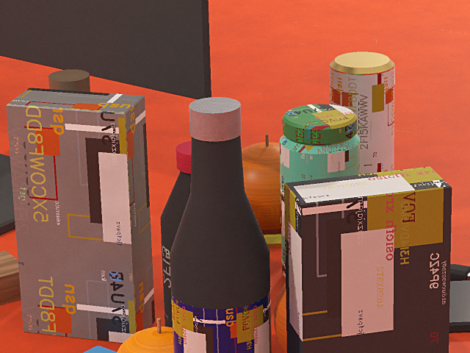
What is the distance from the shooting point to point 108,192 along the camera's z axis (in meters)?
1.19

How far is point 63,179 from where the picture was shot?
1193 mm

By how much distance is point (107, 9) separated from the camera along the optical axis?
51.91 inches

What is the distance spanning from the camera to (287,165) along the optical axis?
127.4cm

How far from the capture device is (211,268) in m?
1.00

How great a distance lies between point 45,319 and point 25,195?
0.313 feet

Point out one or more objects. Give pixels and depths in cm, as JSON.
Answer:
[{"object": "bottle", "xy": [219, 245], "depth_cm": 99.7}]

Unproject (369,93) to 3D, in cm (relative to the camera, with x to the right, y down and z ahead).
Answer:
(10.9, -6.7, 138.5)

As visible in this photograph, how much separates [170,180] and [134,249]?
0.33 metres

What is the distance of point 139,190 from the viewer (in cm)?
120.2

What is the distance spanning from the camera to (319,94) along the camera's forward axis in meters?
1.75

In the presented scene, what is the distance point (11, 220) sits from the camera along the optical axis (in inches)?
56.19

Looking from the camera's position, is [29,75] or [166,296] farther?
[29,75]

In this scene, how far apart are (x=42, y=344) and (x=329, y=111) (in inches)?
10.83

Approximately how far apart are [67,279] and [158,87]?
178 millimetres

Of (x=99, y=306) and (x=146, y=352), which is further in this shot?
(x=99, y=306)

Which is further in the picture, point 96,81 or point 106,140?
point 96,81

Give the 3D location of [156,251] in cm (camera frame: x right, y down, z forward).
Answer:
(-6.3, 6.0, 138.2)
